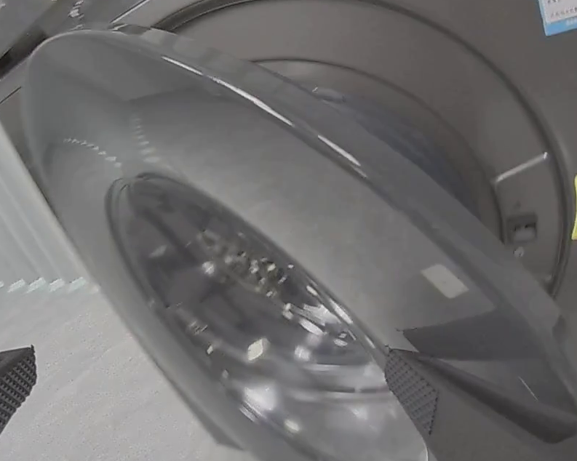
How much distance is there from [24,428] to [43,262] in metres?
0.808

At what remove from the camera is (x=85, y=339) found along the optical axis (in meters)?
1.152

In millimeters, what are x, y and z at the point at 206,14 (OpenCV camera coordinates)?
(-53, -149, 230)

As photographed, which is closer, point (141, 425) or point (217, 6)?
point (217, 6)

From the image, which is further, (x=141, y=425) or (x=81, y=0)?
(x=141, y=425)

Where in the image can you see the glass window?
(246, 319)

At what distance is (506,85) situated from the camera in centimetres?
21.6

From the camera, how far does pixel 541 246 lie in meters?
0.276

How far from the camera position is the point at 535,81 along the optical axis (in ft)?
0.682

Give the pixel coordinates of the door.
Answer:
(86, 100)

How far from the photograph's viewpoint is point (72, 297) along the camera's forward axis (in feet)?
4.703

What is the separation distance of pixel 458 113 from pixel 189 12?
0.196 metres

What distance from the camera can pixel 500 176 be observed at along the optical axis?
10.09 inches

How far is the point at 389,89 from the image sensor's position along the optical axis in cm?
24.1

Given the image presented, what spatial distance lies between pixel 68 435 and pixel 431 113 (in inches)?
41.25

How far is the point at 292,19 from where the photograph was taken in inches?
8.78

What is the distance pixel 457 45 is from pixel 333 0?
0.081 m

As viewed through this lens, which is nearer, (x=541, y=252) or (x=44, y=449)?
(x=541, y=252)

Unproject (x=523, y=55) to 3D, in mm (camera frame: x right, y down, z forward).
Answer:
(146, -97, 201)
